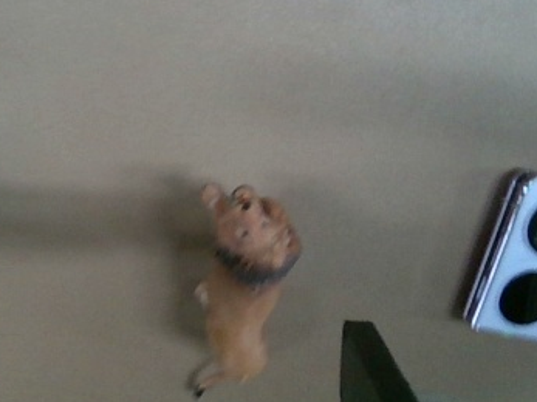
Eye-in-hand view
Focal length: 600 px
Query: How far is the lion statue located at <246, 294> in front of your fingers, counting only the gripper's forward direction? I need it in centimetres. Leave out the unit.
Result: 7.6
Query: Left or right of the gripper: the lion statue located at <246, 294>?
Result: right
